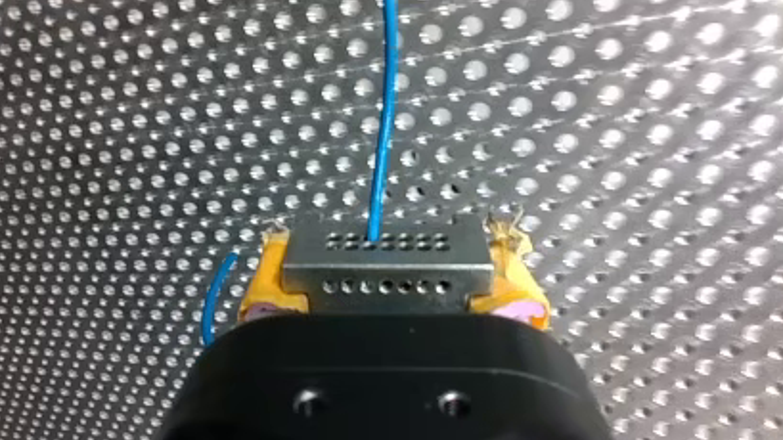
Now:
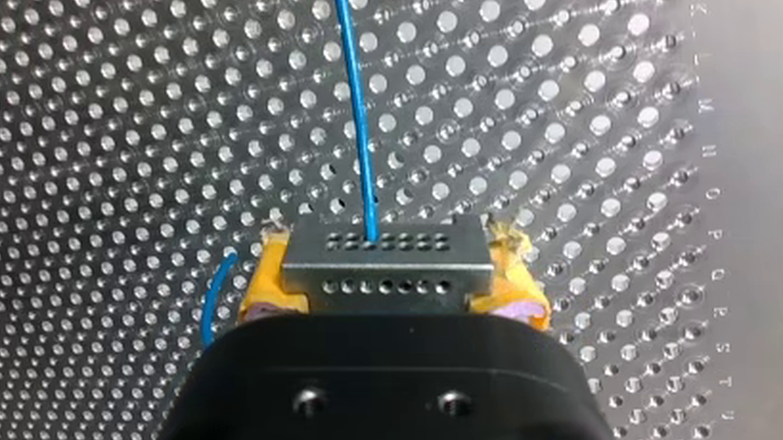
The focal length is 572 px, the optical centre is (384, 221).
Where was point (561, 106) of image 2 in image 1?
moved
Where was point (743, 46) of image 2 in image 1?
out of view
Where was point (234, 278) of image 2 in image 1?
hidden
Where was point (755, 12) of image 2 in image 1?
out of view
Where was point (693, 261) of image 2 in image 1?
out of view
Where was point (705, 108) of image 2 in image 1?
out of view
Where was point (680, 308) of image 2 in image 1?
out of view
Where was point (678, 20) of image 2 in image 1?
out of view
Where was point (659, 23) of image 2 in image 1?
out of view
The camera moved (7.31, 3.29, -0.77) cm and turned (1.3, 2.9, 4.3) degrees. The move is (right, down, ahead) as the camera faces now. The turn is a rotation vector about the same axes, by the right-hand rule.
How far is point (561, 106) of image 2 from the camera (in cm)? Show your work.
Same point in image 1: it moved, so can't triangulate
Depth ≈ 26.6 cm
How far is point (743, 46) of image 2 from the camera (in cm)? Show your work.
Same point in image 1: out of view, so can't triangulate
Depth ≈ 23.7 cm
